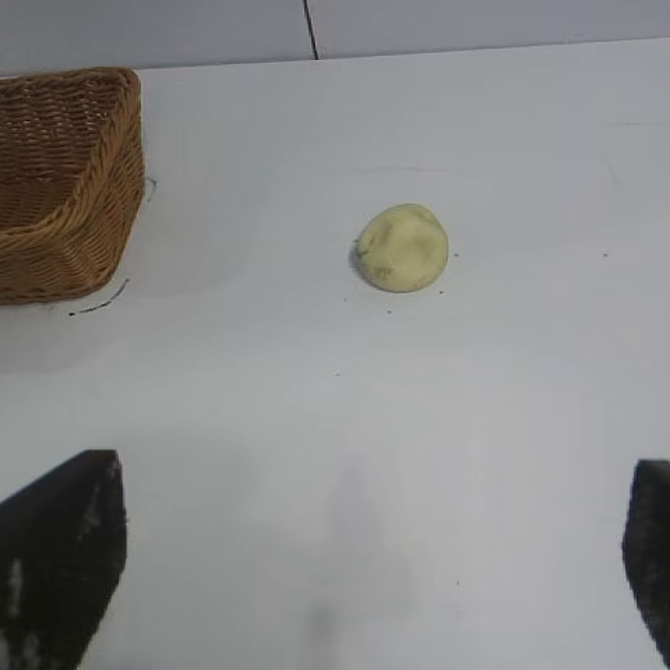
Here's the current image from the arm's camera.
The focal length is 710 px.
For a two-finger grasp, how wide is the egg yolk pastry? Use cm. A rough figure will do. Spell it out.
Seven centimetres.
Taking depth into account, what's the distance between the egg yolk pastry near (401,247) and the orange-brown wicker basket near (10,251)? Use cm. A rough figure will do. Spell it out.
Twenty-four centimetres.
